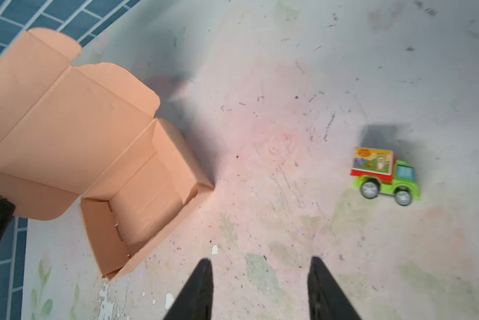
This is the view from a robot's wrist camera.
Could a parallel gripper set to 2.6 in close around the truck located at (386, 175)?
Yes.
From the camera, how far is the truck located at (386, 175)? Report lengths in inches. Reply in plain English.
It's 7.4 in away.
